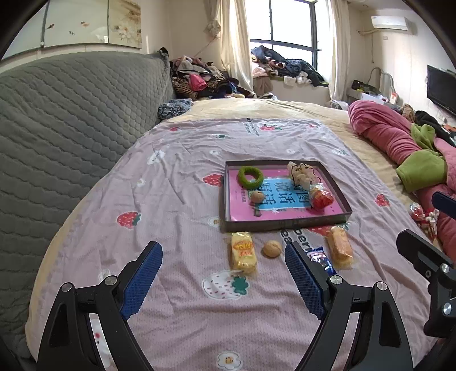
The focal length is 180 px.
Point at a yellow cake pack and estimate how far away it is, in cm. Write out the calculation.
Location: (242, 252)
Opposite edges: (230, 253), (255, 253)
Size in the image = 255 − 230 = 25 px
Physical size ≈ 4.2 cm
Distance = focal length × physical size ÷ size in the image = 180 × 4.2 ÷ 25 = 30.2 cm
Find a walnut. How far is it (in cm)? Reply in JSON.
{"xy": [257, 196], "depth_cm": 40.8}
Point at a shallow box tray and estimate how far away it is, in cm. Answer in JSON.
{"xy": [285, 224], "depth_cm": 35.3}
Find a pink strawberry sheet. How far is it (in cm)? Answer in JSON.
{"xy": [177, 182], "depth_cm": 49.7}
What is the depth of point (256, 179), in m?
0.495
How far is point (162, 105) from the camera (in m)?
1.171
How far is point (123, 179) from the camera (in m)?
0.502
